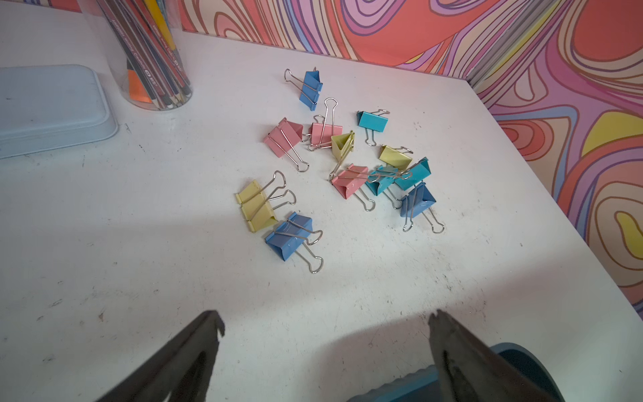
| the spot at pixel (505, 160) distance from viewpoint | 52.8 centimetres |
| the spot at pixel (309, 270) ↔ the spot at pixel (454, 367) distance | 19.8 centimetres |
| camera range to the blue clip near (290, 235) | 25.3 centimetres |
| the yellow clip near (256, 205) / the spot at pixel (81, 298) distance | 16.5 centimetres |
